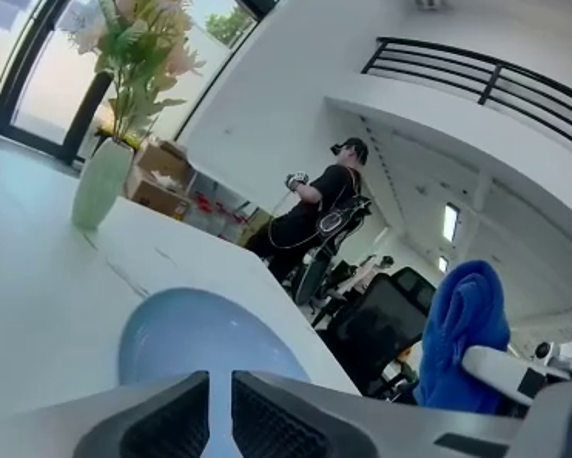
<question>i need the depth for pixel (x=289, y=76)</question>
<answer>98.1 in.</answer>
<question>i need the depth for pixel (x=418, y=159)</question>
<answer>129.3 in.</answer>
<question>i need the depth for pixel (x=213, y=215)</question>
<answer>83.8 in.</answer>
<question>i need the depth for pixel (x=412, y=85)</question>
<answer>91.0 in.</answer>
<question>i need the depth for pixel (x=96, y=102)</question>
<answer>64.3 in.</answer>
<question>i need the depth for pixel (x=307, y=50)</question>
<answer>96.5 in.</answer>
